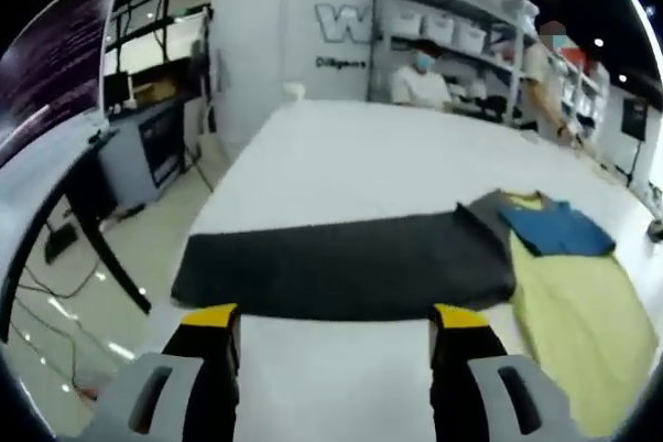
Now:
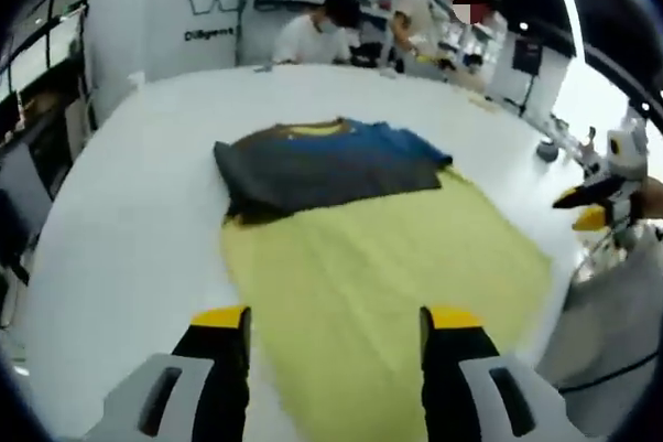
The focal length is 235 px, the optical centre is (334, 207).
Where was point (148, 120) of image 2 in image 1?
[319, 142]
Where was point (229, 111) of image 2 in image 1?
[413, 156]
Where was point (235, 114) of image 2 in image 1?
[420, 160]
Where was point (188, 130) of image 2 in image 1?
[379, 167]
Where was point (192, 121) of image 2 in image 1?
[377, 157]
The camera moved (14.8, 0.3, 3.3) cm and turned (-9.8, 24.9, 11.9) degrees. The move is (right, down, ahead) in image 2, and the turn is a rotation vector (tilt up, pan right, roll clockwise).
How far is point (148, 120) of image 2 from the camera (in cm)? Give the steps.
In image 1: (319, 142)
Lens distortion: too large to triangulate
Depth by eye ≈ 37.6 cm
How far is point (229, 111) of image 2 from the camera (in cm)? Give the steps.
In image 1: (413, 156)
Lens distortion: too large to triangulate
Depth by eye ≈ 42.7 cm
